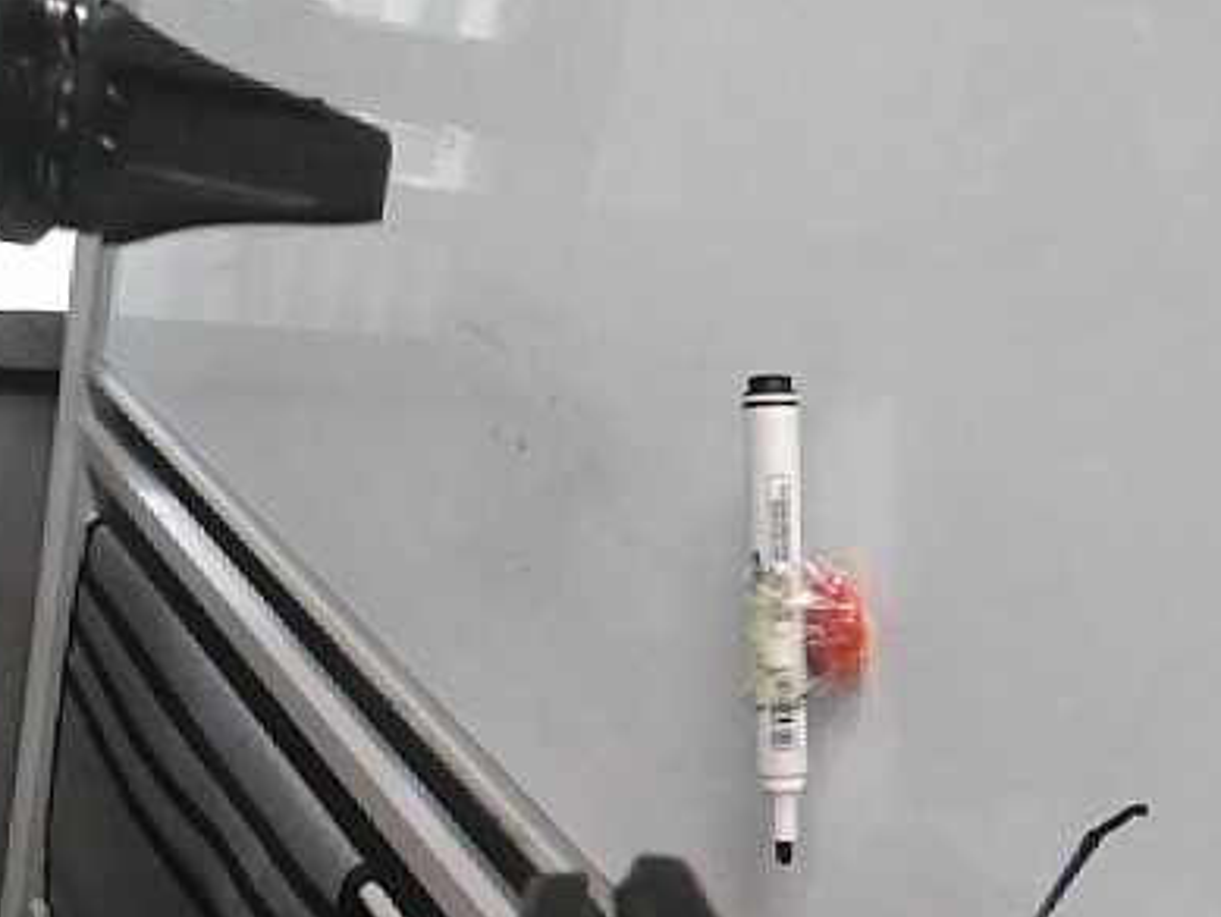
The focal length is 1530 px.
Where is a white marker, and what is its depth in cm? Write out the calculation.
Location: (776, 620)
Endpoints: (773, 378), (780, 861)
Apparent span = sqrt((780 - 773)^2 + (861 - 378)^2) = 483 px
Actual span ≈ 13.4 cm
Depth = focal length * actual span / apparent span = 1530 * 13.4 / 483 = 42.4 cm
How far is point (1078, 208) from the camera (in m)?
0.358
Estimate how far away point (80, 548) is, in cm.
99.4
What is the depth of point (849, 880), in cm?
42.9
